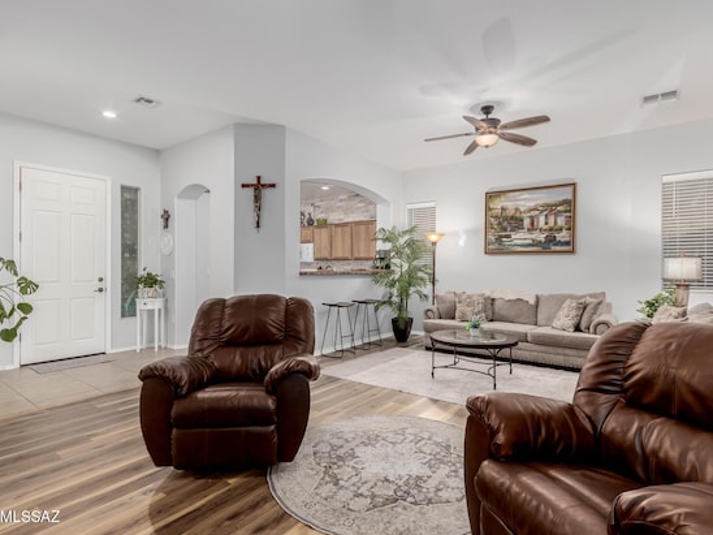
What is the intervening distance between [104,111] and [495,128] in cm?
425

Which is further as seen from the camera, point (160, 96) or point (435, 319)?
point (435, 319)

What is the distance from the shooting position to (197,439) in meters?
2.38

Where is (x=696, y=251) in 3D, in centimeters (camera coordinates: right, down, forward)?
(403, -19, 487)

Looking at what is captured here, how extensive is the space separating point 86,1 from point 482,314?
5311 mm

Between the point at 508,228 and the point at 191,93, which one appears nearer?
the point at 191,93

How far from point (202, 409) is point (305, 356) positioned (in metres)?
0.73

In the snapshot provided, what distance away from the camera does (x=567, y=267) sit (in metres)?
5.81

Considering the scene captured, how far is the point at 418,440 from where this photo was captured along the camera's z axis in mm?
2924

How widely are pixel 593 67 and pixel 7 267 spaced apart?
5937 mm

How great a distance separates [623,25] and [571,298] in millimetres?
3422

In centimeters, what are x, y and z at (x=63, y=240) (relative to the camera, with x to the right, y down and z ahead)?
(-368, -34, 531)

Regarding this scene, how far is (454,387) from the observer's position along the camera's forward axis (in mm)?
4200

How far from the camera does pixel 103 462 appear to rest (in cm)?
263

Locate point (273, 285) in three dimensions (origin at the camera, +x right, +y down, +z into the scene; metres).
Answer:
(-1.01, 0.22, 5.16)

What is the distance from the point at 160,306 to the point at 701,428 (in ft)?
19.6

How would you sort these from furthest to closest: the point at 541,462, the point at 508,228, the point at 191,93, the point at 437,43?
the point at 508,228
the point at 191,93
the point at 437,43
the point at 541,462

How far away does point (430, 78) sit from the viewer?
373cm

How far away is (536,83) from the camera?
150 inches

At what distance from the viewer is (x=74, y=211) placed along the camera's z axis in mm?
5412

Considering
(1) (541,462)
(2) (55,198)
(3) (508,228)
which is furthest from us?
(3) (508,228)

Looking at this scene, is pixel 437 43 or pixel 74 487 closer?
pixel 74 487

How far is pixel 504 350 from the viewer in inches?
217
